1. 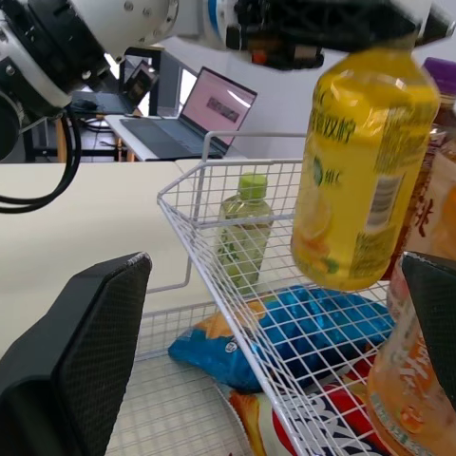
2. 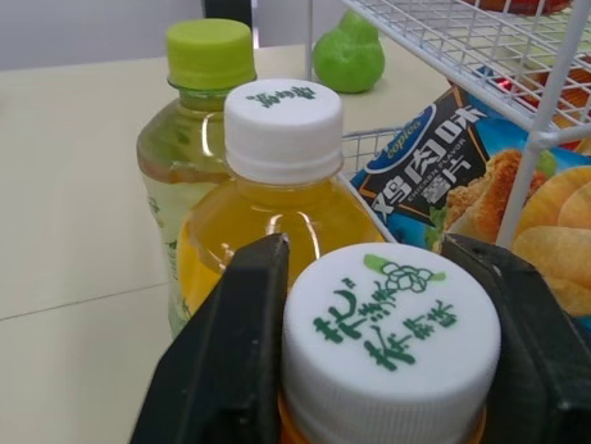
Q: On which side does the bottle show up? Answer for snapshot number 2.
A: left
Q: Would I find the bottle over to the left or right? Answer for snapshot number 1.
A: right
